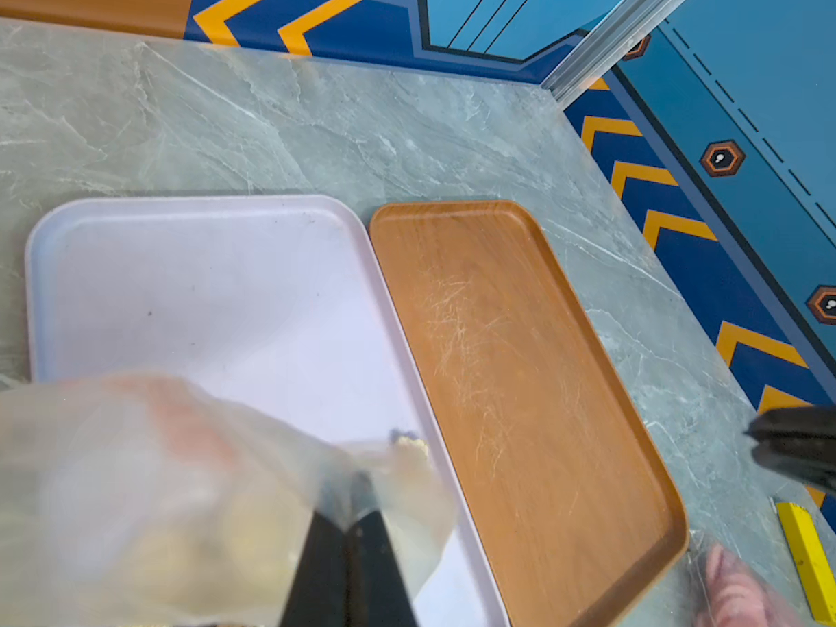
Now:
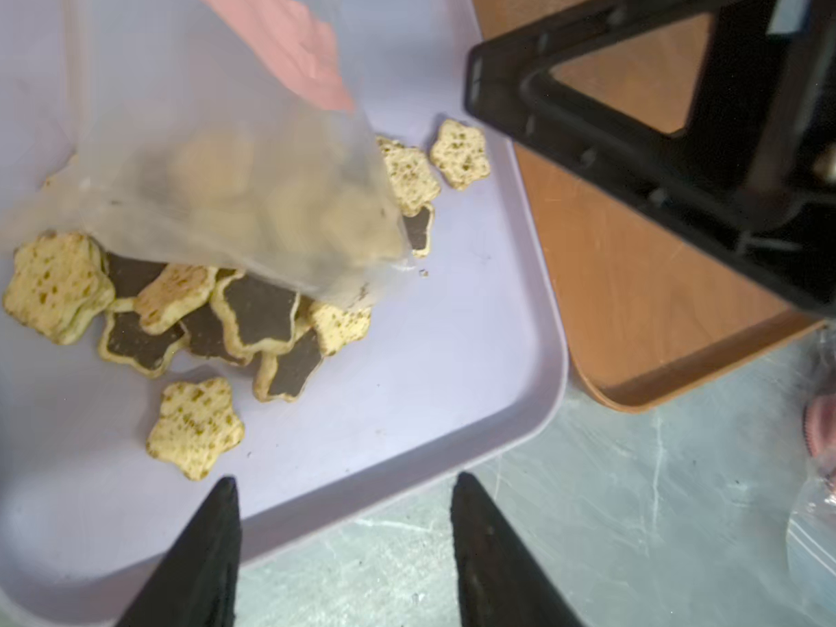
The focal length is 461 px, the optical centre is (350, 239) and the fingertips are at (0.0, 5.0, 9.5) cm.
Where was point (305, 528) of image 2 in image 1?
out of view
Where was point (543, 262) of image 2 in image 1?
[480, 541]
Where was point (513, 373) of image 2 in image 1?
out of view
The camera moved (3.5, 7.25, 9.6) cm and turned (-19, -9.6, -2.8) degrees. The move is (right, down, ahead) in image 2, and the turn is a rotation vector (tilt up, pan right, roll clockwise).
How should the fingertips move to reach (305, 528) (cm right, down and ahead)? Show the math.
Same point in image 1: out of view, so can't triangulate
Estimated depth ~ 15.9 cm
Right of the camera ~ -1.5 cm
Down from the camera ~ 9.4 cm
Offset = (right, down, depth) - fingertips = (-1.5, 9.4, 15.9) - (0.0, 5.0, 9.5) = (-1.5, 4.4, 6.4) cm
Would the fingertips close on that exact spot? no
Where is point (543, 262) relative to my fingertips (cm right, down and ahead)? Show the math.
Same point in image 1: (480, 541)
Lens distortion: small, but non-square pixels can throw off triangulation
Estimated depth ~ 21.4 cm
Right of the camera = (x - centre x) * depth / focal length = (543 - 350) * 21.4 / 461 = 9.0 cm
Down from the camera = (y - centre y) * depth / focal length = (262 - 239) * 21.4 / 461 = 1.1 cm
Offset = (right, down, depth) - fingertips = (9.0, 1.1, 21.4) - (0.0, 5.0, 9.5) = (9.0, -3.9, 11.9) cm
Would the fingertips close on that exact spot? no
